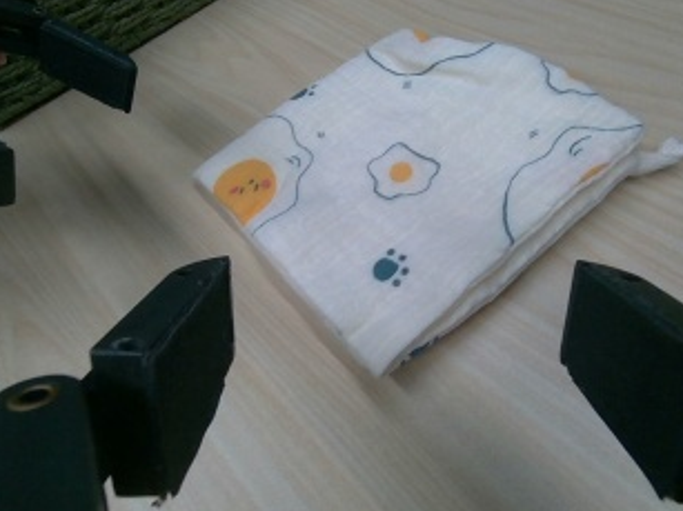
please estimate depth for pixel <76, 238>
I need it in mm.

249 mm

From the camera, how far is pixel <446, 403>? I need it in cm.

16.9 cm

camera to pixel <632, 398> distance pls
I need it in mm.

77 mm

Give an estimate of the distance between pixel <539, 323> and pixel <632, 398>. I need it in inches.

4.1 in

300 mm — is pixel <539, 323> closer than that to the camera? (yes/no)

yes

